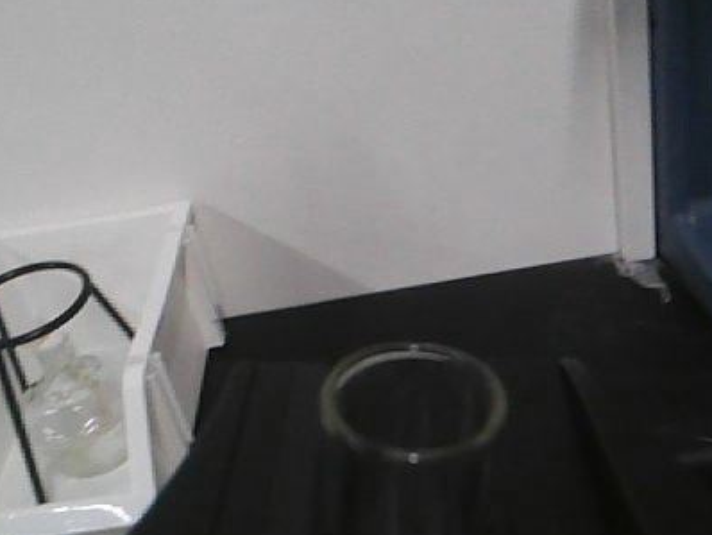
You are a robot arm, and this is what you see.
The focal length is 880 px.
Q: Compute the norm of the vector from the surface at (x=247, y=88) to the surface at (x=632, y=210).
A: approx. 11.7 in
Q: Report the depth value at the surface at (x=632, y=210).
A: approx. 25.7 in
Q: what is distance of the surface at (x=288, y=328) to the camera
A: approx. 27.3 in
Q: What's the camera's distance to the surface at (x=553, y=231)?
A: approx. 26.8 in
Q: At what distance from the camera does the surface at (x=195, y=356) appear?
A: approx. 25.4 in
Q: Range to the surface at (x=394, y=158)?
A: approx. 25.2 in
